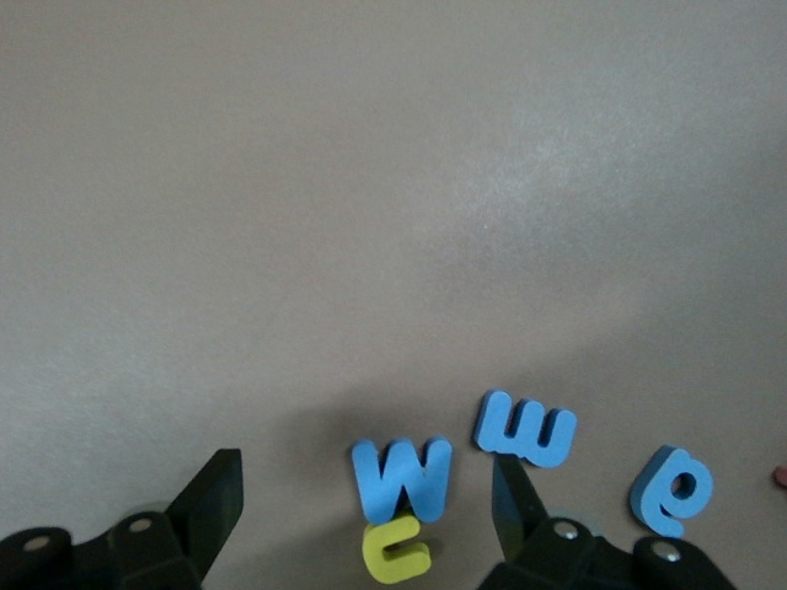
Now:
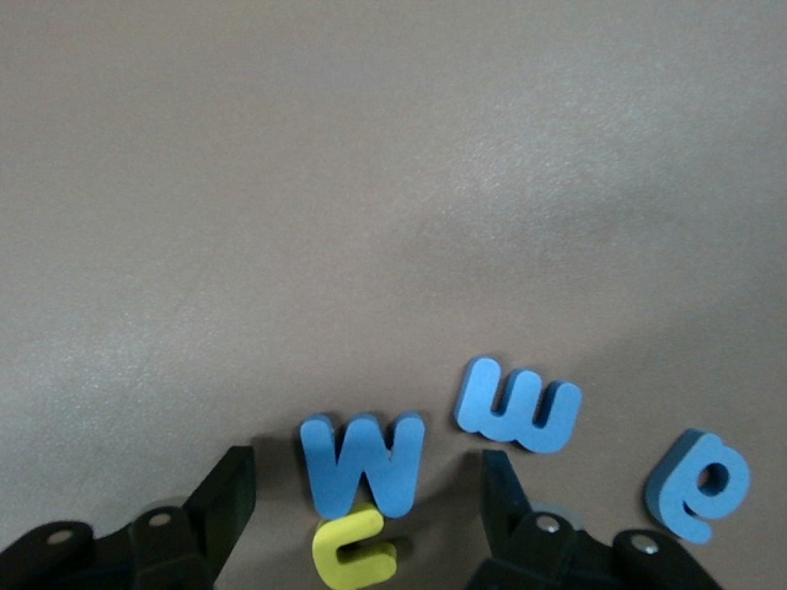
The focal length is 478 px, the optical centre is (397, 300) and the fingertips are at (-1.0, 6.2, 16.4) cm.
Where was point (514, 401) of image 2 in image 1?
[523, 425]
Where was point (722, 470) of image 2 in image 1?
[690, 478]
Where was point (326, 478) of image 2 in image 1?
[373, 491]
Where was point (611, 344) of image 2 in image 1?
[599, 378]
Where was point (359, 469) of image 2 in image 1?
[400, 483]
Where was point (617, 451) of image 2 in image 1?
[606, 465]
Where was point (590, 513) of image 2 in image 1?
[586, 516]
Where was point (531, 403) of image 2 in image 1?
[537, 427]
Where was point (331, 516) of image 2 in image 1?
[377, 522]
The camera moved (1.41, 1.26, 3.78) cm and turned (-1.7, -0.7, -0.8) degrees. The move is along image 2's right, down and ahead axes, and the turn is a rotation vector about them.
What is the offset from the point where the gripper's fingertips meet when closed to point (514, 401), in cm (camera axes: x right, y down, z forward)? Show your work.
Match in image 1: (523, 425)
Lens distortion: small
Corrected for the turn = (523, 425) rotated by (1.7, 0.7, 0.8) degrees = (527, 412)
Shift in x = 527 - 514 = 13 px
Pixels from centre = 527 - 397 = 130 px
Depth = (focal length · move right - pixels from centre · move ahead) / shift = (478 · 1.41 - 130 · 3.78) / 13 = (673.98 - 491.4) / 13 = 182.58 / 13 = 14.0 cm
Right of the camera = (x - centre x) · depth / focal length = (514 - 397) · 14.0 / 478 = 3.4 cm
Down from the camera = (y - centre y) · depth / focal length = (401 - 300) · 14.0 / 478 = 3.0 cm
Offset = (right, down, depth) - fingertips = (3.4, 3.0, 14.0) - (-1.0, 6.2, 16.4) = (4.4, -3.2, -2.4) cm
If I closed now, would that point be between the fingertips? no
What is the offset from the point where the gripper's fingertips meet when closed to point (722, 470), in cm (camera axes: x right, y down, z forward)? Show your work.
Match in image 1: (690, 478)
Lens distortion: small
Corrected for the turn = (690, 478) rotated by (1.7, 0.7, 0.8) degrees = (692, 467)
Shift in x = 692 - 722 = -30 px
Pixels from centre = 692 - 397 = 295 px
Depth = (focal length · move right - pixels from centre · move ahead) / shift = (478 · 1.41 - 295 · 3.78) / (-30) = (673.98 - 1115.1) / (-30) = -441.12 / (-30) = 14.7 cm
Right of the camera ≈ 10.2 cm
Down from the camera ≈ 5.3 cm
Offset = (right, down, depth) - fingertips = (10.2, 5.3, 14.7) - (-1.0, 6.2, 16.4) = (11.2, -0.9, -1.7) cm
If I closed now, would that point be between the fingertips? no
